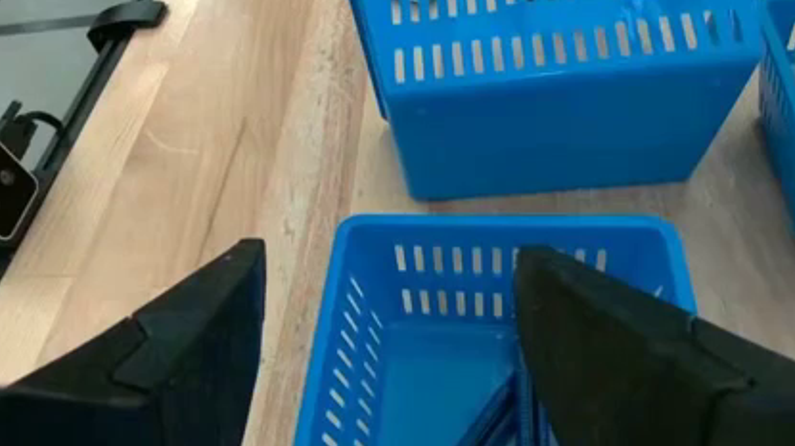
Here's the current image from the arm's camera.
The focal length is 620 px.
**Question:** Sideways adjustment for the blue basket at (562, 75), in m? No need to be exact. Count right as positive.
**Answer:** 0.07

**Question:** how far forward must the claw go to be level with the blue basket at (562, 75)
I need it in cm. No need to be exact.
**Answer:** 12

